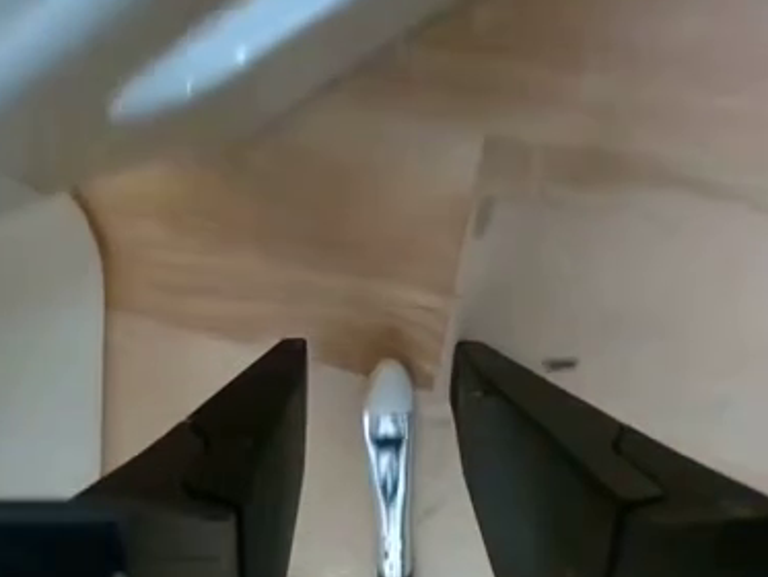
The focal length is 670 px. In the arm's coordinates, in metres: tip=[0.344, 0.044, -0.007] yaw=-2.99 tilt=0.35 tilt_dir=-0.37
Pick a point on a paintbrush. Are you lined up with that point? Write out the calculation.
Paintbrush: pixel (386, 466)
Spot straight below the gripper: (395, 350)
Offset right in the image: about 0.000 m
Offset up in the image: about -0.021 m
Image right, in the arm's axes = (cos(yaw), sin(yaw)) = (cos(-2.99), sin(-2.99)) = (-0.989, -0.151)
Image up, in the arm's axes = (-sin(yaw), cos(yaw)) = (0.151, -0.989)
Move = offset right * image right + offset up * image up = 0.000 * (-0.989, -0.151) + (-0.021) * (0.151, -0.989) = (-0.003, 0.021) m
Target = tip + move = (0.344, 0.044) + (-0.003, 0.021) = (0.341, 0.065) m
Distance to move = sqrt((-0.003)^2 + 0.021^2) = 0.021 m
Lined up (within 0.02 m)? 0.021 >= 0.02, so no
